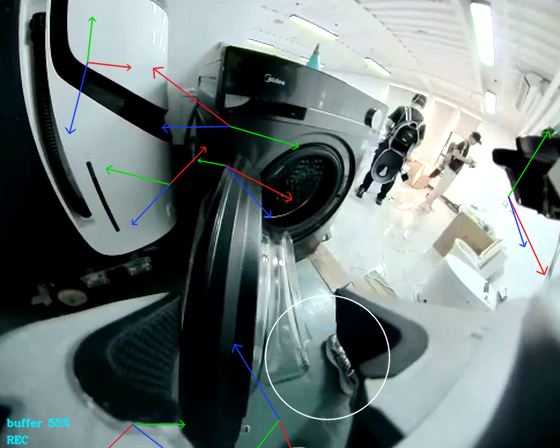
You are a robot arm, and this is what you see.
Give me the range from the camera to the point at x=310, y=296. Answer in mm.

879mm

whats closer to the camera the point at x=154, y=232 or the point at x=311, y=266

The point at x=154, y=232

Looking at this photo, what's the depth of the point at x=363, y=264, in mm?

1537mm

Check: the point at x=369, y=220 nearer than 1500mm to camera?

No

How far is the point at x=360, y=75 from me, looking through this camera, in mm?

4645mm

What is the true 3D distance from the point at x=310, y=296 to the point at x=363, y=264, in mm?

896mm

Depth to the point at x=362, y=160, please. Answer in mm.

621mm

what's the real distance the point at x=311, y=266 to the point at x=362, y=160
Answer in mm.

641mm

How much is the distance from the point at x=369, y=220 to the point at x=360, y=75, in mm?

5894mm

